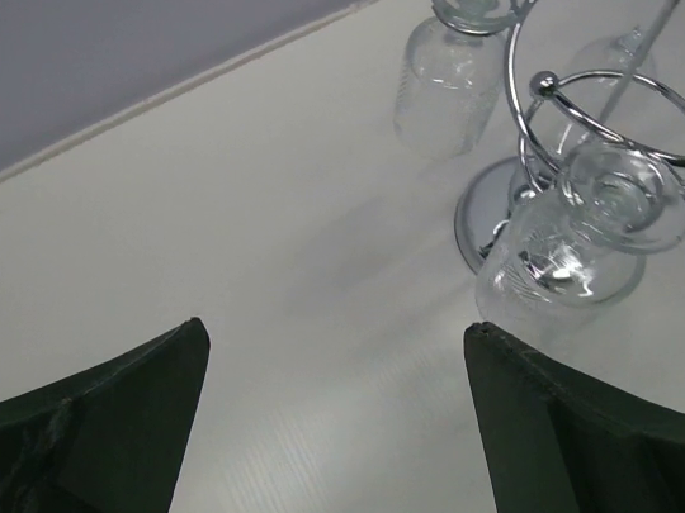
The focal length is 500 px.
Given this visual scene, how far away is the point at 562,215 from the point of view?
219 mm

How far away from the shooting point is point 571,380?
0.325 ft

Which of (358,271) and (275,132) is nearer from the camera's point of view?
(358,271)

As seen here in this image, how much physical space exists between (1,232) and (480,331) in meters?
0.550

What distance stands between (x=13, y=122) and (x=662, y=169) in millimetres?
575

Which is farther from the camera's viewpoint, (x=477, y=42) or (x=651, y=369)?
(x=651, y=369)

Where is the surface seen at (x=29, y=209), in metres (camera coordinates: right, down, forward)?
(-0.330, -0.049, 0.526)

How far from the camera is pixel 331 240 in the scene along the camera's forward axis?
48.7cm

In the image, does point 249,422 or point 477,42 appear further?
point 249,422

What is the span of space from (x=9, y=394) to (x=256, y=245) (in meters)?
0.263

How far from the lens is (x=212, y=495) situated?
15.90 inches

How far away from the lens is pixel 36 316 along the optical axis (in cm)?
47.8

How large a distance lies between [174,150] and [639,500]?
54.7 centimetres

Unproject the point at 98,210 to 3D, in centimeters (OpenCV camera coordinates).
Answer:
(-25.4, -4.7, 51.9)

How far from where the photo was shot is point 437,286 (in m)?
0.461

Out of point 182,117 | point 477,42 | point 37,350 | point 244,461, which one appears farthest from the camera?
point 182,117

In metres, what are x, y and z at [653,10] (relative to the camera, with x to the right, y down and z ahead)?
(0.360, -0.284, 0.571)

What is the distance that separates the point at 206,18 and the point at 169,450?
51.5 cm

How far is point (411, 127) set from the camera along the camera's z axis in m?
0.348

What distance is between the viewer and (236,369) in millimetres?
444

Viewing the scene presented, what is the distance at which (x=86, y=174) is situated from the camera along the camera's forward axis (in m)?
0.538

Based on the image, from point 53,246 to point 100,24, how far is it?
0.728 feet

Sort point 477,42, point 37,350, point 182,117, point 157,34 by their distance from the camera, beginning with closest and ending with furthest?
1. point 477,42
2. point 37,350
3. point 157,34
4. point 182,117
